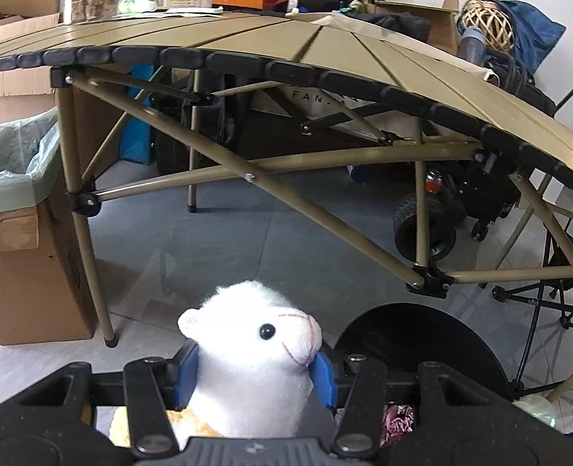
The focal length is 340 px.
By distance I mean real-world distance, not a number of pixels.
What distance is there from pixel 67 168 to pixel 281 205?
0.677 m

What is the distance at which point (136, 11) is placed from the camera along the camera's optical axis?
0.429 meters

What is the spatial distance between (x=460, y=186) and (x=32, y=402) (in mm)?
874

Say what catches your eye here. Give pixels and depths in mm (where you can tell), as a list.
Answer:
- cardboard box [7,265]: 363 mm
- folding table [305,45]

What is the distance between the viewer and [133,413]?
65mm

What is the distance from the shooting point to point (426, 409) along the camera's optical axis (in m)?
0.069

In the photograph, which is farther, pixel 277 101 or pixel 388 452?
pixel 277 101

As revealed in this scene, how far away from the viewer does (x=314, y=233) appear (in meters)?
0.885

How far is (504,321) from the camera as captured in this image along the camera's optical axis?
763mm

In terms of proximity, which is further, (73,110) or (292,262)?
(292,262)

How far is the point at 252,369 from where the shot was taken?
12.3cm

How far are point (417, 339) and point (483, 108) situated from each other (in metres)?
0.282

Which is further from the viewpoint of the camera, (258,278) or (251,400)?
(258,278)

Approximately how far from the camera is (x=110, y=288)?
62.4 cm

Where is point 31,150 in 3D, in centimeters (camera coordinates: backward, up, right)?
(-46.4, 15.6, -43.8)

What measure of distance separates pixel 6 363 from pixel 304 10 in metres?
0.978

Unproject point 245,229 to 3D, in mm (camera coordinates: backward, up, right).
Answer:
(-843, 9, -102)

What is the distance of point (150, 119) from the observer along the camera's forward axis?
26.7 cm
